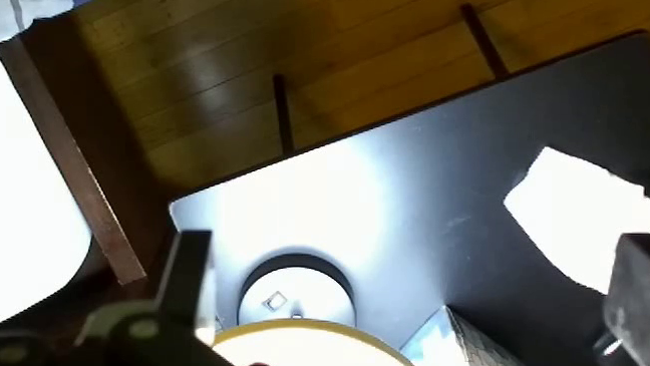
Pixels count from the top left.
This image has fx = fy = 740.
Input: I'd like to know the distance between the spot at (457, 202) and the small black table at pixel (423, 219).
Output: About 37 mm, straight-line.
